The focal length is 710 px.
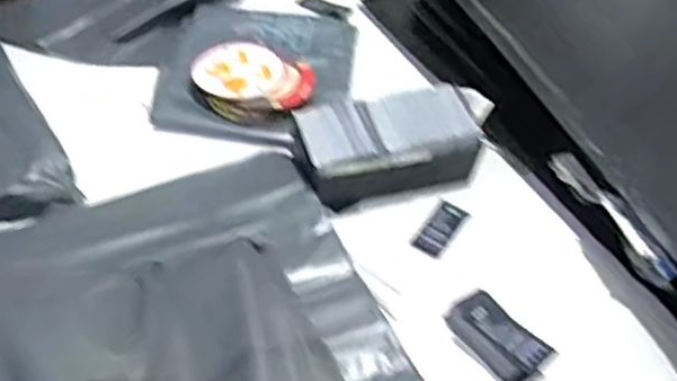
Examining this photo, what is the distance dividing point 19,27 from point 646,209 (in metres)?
0.860

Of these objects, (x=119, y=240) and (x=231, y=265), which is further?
(x=119, y=240)

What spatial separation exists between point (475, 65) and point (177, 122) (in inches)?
16.36

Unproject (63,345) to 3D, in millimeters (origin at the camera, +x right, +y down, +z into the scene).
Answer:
(-220, 124, 539)

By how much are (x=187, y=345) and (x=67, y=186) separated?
1.059ft

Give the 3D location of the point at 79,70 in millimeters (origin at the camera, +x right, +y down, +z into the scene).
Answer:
(-384, -178, 1001)

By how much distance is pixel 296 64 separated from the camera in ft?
3.364

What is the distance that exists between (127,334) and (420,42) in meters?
0.686

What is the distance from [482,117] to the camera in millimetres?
938

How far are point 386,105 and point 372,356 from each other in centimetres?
31.8

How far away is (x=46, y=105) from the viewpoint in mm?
947

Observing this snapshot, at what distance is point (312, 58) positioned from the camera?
1071mm

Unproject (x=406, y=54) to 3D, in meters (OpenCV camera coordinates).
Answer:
(0.092, -0.203, 1.109)

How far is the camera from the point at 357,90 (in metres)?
1.053

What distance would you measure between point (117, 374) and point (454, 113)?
56.0cm

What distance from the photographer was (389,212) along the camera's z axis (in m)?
0.891

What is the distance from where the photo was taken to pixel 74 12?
3.499 feet

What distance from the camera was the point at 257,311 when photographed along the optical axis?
2.167 ft

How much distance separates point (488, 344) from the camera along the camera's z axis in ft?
2.574
